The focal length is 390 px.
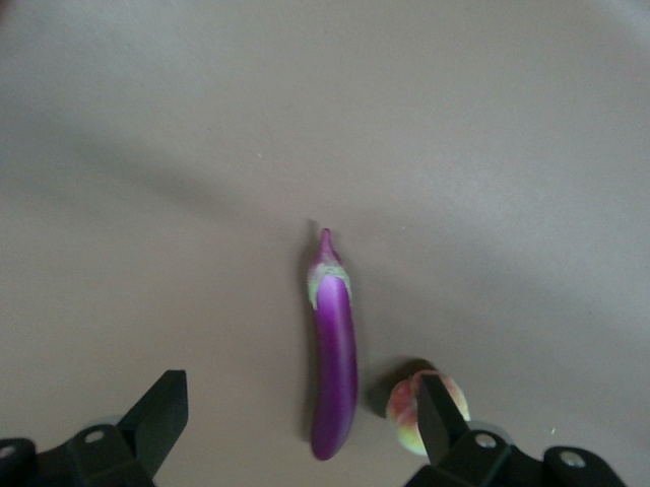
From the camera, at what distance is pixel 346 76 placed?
328 mm

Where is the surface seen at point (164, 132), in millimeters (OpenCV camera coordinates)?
(-138, -97, 329)

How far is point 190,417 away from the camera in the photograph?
0.412 m

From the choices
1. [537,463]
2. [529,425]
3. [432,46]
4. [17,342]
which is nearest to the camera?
[537,463]

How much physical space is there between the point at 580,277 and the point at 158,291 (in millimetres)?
421

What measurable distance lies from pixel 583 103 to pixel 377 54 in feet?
0.634

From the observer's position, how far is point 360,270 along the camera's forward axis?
1.249ft

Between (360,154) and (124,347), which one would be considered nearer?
(360,154)

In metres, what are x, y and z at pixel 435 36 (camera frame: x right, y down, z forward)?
(0.089, -0.176, 0.325)

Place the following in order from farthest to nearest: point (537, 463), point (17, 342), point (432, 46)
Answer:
point (17, 342), point (432, 46), point (537, 463)

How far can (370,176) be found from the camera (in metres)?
0.354

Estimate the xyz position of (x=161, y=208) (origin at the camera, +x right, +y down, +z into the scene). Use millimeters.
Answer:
(-147, -35, 347)

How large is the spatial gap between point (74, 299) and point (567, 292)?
1.598 ft

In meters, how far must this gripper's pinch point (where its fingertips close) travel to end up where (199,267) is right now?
0.233

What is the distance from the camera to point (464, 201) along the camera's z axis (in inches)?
14.49

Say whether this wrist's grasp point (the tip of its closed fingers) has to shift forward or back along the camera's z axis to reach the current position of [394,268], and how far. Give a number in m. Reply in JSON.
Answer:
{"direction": "forward", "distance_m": 0.219}

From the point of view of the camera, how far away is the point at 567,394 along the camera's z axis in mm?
445

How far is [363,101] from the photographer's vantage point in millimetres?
335

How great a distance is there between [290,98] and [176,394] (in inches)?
10.25

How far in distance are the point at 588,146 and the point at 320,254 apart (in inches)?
10.57

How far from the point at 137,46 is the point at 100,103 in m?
0.056

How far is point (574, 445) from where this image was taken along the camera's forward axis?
46.8cm

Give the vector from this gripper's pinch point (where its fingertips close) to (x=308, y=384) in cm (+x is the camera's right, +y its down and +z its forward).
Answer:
(-1.1, 8.1, 24.9)

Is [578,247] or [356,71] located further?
[578,247]

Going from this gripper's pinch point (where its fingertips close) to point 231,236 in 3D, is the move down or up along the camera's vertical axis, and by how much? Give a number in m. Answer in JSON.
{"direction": "up", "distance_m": 0.072}

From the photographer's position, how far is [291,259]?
37.1 cm

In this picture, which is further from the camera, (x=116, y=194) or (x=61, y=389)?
(x=61, y=389)
